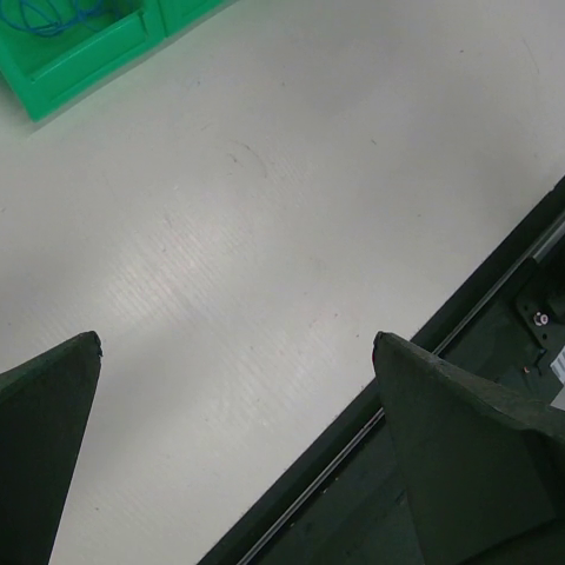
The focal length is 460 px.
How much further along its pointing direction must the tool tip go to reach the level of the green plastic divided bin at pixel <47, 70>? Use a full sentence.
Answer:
Along the gripper's pointing direction, the green plastic divided bin at pixel <47, 70> lies ahead of the fingertips by 224 millimeters.
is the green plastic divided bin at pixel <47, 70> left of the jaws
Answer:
Yep.
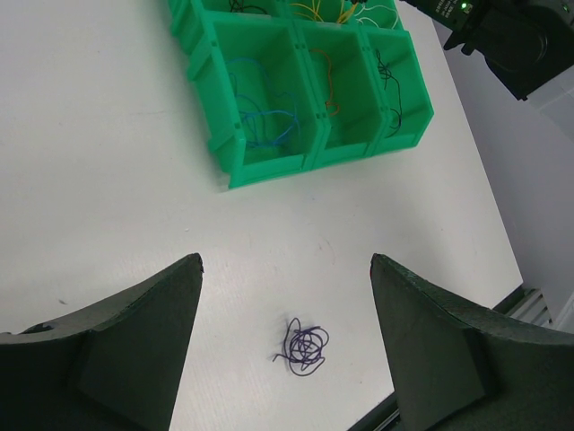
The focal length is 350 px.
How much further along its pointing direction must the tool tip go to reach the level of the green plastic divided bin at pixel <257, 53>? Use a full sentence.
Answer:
Along the gripper's pointing direction, the green plastic divided bin at pixel <257, 53> lies ahead of the fingertips by 379 millimeters.
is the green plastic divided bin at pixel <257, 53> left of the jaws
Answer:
Yep.
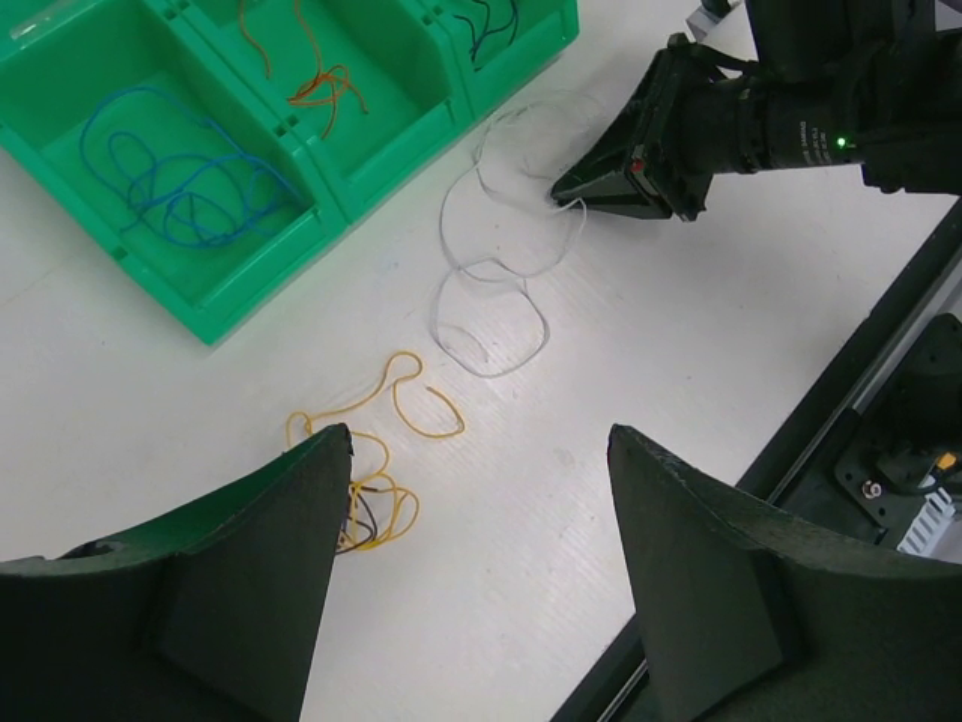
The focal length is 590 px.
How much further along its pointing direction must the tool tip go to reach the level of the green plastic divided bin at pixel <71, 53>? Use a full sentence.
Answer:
Along the gripper's pointing direction, the green plastic divided bin at pixel <71, 53> lies ahead of the fingertips by 274 millimeters.
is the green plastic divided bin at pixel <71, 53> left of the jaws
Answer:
Yep.
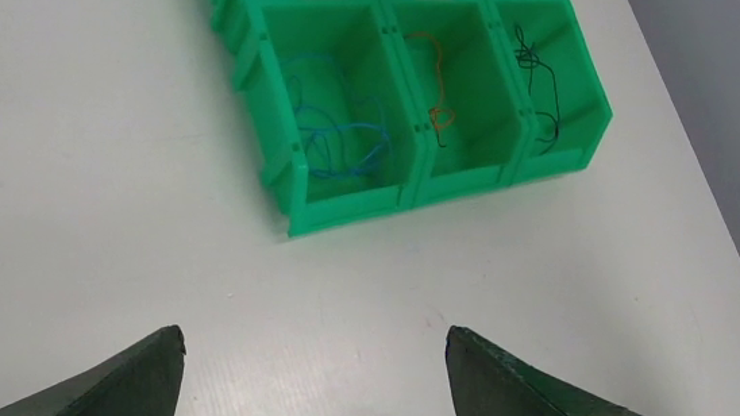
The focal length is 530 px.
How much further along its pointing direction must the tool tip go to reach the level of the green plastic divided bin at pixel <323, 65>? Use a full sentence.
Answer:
Along the gripper's pointing direction, the green plastic divided bin at pixel <323, 65> lies ahead of the fingertips by 389 millimeters.
